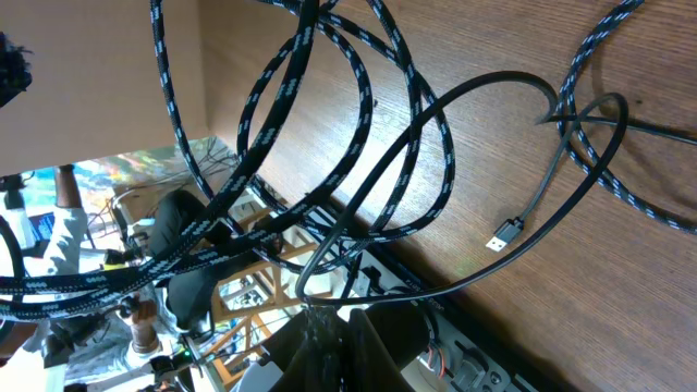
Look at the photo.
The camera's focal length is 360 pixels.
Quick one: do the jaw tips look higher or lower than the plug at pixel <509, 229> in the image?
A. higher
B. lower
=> B
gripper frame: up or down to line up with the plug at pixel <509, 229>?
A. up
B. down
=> B
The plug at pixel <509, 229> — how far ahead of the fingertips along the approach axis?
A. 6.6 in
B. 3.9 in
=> A
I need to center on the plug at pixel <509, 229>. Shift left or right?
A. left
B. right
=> B
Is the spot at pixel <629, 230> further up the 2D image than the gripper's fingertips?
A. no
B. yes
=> B
